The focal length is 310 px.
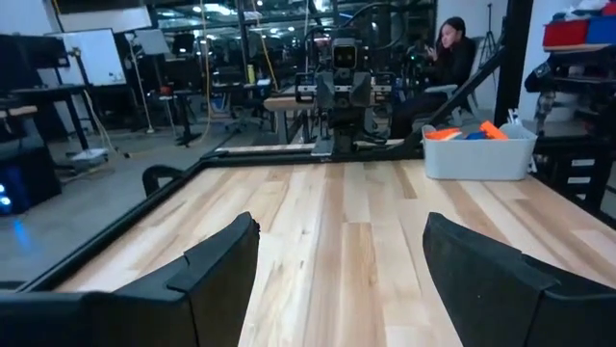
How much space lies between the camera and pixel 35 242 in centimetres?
236.5

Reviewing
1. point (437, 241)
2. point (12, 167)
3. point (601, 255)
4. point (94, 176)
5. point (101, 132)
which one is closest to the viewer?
point (437, 241)

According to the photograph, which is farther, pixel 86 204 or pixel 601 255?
pixel 86 204

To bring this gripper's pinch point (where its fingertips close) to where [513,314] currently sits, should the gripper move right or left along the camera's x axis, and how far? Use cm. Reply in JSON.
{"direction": "right", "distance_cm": 3.2}

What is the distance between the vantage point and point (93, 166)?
4.052 meters

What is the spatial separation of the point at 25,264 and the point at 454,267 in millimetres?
2864

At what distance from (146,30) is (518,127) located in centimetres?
488.3

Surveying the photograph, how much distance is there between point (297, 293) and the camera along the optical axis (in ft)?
1.149

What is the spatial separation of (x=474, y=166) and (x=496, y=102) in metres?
0.200

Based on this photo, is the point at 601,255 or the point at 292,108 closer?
the point at 601,255

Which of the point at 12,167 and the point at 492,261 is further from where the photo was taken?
the point at 12,167

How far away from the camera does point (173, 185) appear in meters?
0.672

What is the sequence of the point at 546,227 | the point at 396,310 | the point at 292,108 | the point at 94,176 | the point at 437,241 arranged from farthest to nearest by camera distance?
the point at 94,176 → the point at 292,108 → the point at 546,227 → the point at 396,310 → the point at 437,241

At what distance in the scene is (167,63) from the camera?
428.9 cm

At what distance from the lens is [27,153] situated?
9.824ft

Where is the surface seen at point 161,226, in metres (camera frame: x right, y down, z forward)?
(-0.256, 0.084, 0.531)

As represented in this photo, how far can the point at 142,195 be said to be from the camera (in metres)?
3.094

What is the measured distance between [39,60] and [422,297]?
4681 mm

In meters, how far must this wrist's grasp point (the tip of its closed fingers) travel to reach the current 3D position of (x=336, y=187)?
0.518

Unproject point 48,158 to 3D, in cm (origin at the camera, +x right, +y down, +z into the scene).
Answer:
(-272.7, -18.7, 320.8)

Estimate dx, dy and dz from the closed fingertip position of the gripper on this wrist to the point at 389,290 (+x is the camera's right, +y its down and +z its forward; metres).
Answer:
(0.076, 0.106, 0.232)

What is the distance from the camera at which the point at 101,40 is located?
164.84 inches

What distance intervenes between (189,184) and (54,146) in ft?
16.189

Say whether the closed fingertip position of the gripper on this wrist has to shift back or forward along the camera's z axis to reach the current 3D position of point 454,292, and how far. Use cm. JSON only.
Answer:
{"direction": "back", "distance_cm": 2.3}

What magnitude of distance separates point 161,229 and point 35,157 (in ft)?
11.685

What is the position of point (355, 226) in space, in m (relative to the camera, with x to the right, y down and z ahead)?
(0.069, 0.075, 0.477)

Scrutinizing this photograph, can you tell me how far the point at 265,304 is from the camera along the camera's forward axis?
0.338 metres
